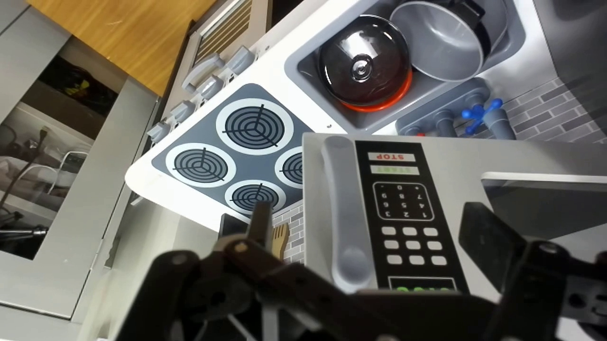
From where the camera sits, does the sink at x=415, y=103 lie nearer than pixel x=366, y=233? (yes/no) No
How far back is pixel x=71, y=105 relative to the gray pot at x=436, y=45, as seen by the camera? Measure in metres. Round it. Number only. 0.61
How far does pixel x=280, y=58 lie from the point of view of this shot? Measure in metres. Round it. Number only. 0.44
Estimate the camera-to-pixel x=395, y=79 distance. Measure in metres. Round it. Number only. 0.49
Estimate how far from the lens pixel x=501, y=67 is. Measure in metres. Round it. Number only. 0.48
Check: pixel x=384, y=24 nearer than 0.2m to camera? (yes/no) No
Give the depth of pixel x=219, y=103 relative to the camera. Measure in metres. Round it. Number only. 0.50
